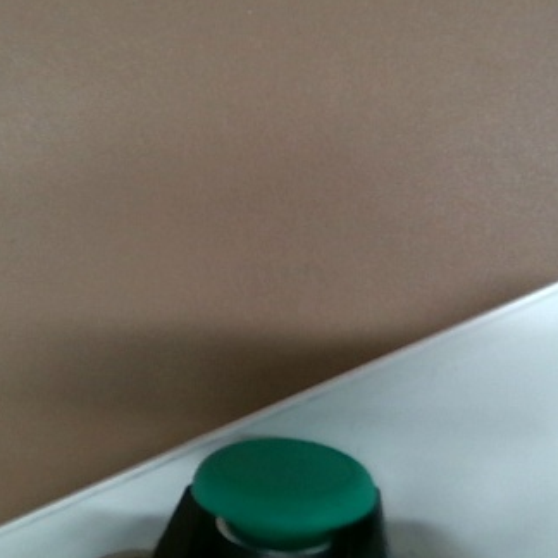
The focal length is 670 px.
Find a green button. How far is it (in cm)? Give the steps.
Location: (281, 489)
Opposite edges: (193, 493), (376, 493)
Span in pixels = 376 − 193 = 183 px
Physical span ≈ 3.9 cm
Depth = focal length × physical span / span in pixels = 670 × 3.9 / 183 = 14.3 cm
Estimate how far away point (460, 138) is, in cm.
22.7
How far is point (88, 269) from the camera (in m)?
0.255
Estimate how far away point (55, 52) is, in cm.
25.3
